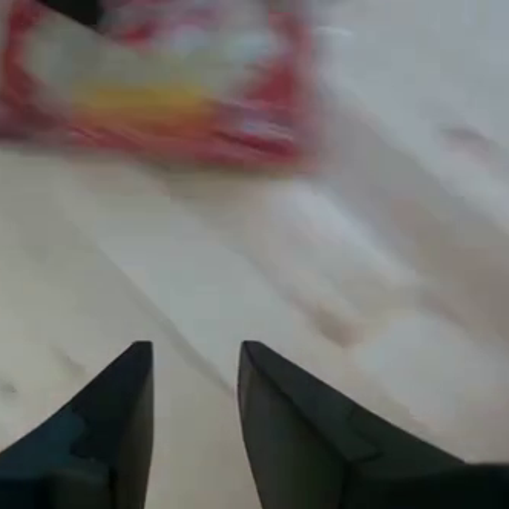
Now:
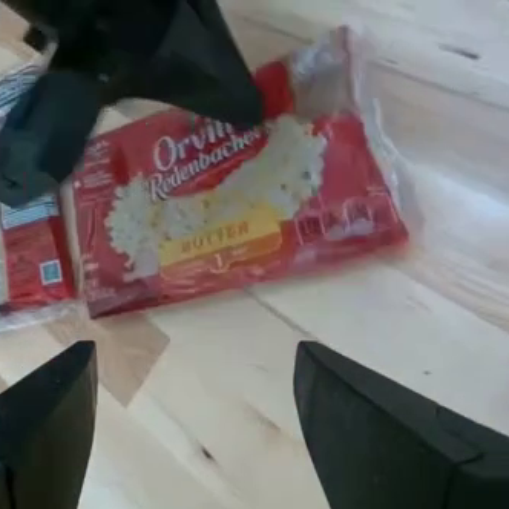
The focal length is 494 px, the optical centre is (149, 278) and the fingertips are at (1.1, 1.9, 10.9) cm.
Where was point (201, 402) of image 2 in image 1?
[12, 338]
